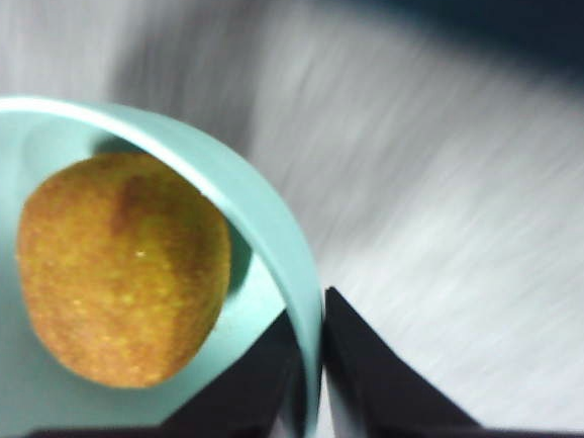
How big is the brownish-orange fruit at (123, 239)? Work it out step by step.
Physical span ≈ 6.0 cm
Opposite edges: (123, 153), (123, 386)
Span in the image = 386 − 153 = 233 px
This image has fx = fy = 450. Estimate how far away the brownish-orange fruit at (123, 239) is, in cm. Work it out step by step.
Distance = focal length × physical span ÷ span in the image = 450 × 6.0 ÷ 233 = 11.6 cm
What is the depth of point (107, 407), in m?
0.140
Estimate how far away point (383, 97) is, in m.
0.164
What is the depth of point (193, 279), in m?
0.115
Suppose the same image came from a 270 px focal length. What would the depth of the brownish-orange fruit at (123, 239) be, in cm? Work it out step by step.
Distance = focal length × physical span ÷ span in the image = 270 × 6.0 ÷ 233 = 7.0 cm
